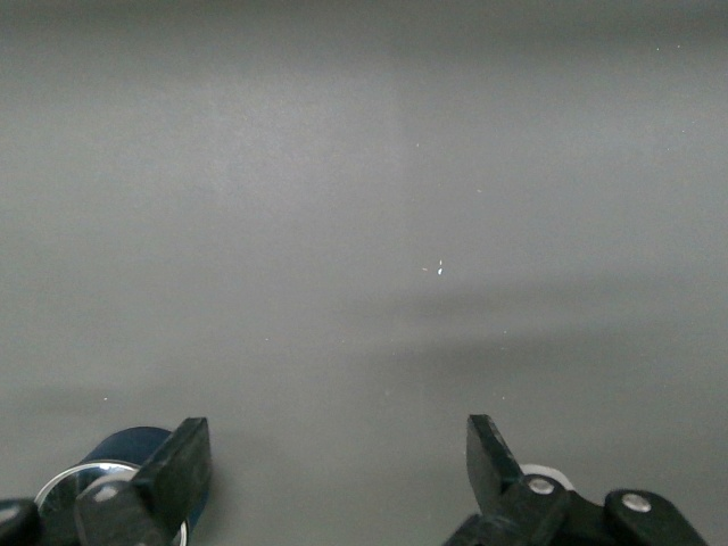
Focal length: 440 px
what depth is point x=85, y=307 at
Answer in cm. ~53.3 cm
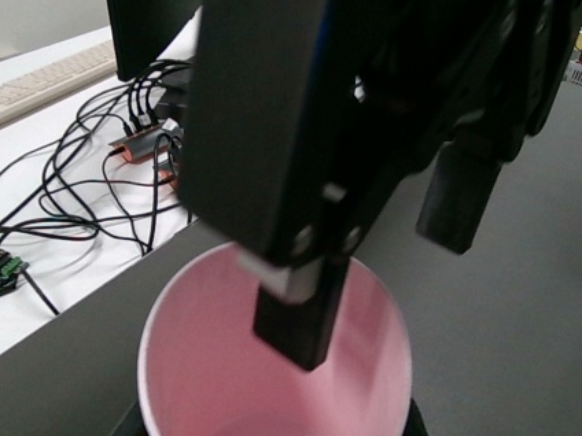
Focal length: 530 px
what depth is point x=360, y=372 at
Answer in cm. ~16.3 cm
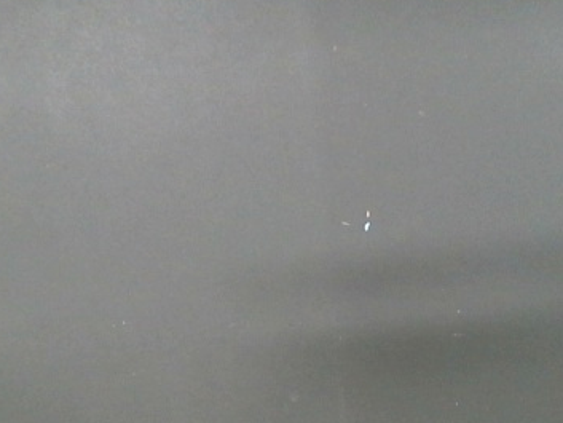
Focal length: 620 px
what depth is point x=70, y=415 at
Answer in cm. ~54.4 cm
